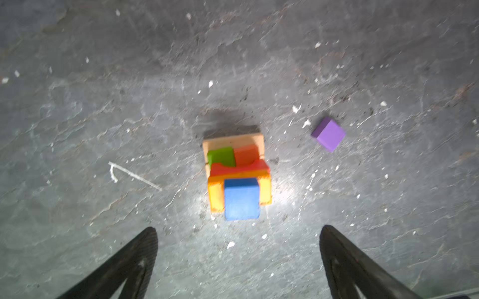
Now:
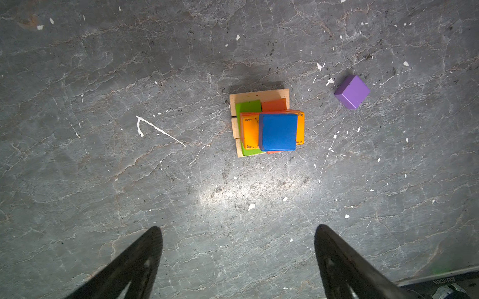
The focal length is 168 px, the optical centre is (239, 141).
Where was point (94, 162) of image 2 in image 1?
[68, 208]
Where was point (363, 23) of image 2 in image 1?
[338, 66]
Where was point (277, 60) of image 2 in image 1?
[251, 105]
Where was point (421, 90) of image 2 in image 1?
[399, 128]
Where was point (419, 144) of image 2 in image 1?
[398, 179]
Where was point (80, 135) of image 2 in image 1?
[52, 183]
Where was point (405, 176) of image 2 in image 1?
[385, 210]
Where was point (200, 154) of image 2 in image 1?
[176, 197]
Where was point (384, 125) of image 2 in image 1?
[362, 163]
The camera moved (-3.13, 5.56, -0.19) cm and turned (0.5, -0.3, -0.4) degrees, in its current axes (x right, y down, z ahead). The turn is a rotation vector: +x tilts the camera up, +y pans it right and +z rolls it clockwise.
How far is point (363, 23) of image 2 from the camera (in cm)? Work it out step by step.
Match in image 1: (338, 66)
Lens distortion: small, but non-square pixels can throw off triangulation
Depth ≈ 21.6 cm
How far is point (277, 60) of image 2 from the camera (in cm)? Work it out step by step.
Match in image 1: (251, 105)
Lens distortion: small, but non-square pixels can throw off triangulation
Depth ≈ 21.4 cm
